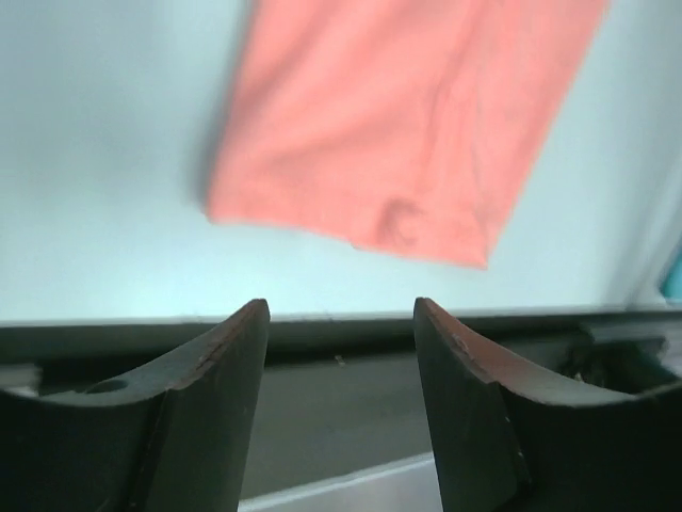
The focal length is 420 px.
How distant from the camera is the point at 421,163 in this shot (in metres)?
0.243

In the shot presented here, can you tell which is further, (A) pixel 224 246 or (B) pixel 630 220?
(B) pixel 630 220

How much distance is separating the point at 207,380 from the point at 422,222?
0.200 meters

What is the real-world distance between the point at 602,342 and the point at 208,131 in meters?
0.463

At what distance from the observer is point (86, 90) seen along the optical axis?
0.547 ft

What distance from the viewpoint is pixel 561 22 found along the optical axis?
24.5 centimetres

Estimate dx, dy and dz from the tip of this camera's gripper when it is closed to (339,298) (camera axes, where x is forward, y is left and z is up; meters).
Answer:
(0.120, 0.000, -0.010)

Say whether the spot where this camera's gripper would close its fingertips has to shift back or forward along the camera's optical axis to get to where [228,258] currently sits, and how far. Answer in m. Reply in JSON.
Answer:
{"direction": "forward", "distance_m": 0.076}

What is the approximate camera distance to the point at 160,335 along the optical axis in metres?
0.225

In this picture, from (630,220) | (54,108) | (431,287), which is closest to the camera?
(54,108)

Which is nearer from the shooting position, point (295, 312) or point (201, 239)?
point (201, 239)

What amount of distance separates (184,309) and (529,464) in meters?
0.201

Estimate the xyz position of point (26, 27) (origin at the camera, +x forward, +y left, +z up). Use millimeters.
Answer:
(151, 116, 83)

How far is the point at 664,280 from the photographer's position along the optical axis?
464 mm

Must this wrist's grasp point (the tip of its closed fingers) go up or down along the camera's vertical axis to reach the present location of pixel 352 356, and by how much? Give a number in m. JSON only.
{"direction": "down", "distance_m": 0.055}

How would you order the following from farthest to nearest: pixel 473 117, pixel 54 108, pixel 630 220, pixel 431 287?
1. pixel 630 220
2. pixel 431 287
3. pixel 473 117
4. pixel 54 108

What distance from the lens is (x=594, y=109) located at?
0.981 ft

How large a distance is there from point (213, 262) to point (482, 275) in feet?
0.671

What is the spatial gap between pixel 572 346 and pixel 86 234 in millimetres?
443

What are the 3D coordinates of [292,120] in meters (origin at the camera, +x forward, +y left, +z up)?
(0.200, 0.024, 0.065)

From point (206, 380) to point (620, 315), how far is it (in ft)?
1.651

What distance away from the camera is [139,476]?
62 millimetres

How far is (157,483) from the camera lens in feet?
0.217

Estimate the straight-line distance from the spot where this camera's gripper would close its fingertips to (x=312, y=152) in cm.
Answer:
9.4

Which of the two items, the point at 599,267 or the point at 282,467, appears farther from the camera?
the point at 599,267

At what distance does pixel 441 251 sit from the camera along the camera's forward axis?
28.1 centimetres

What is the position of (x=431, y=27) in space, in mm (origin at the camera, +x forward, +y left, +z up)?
(210, -45, 116)
